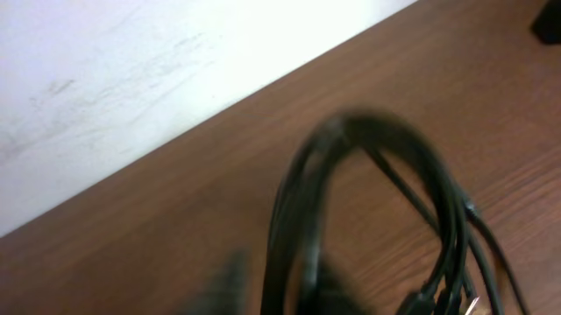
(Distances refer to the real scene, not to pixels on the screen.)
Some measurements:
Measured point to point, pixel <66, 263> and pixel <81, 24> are 35 cm apart.
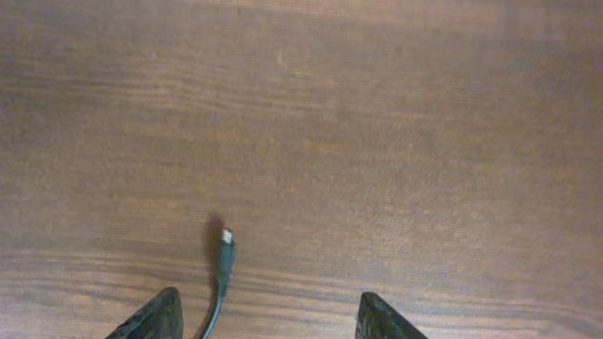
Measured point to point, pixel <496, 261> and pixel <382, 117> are 16 cm apart.
